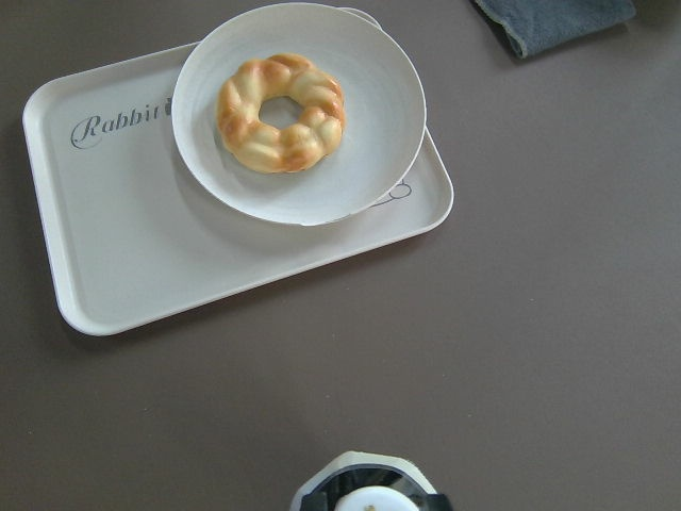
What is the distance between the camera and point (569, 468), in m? 0.345 m
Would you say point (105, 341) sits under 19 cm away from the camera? No
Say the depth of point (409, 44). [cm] 44.9 cm
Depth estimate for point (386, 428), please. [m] 0.347 m
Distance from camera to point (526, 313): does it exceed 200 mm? Yes
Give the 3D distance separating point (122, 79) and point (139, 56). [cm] 2.7 cm
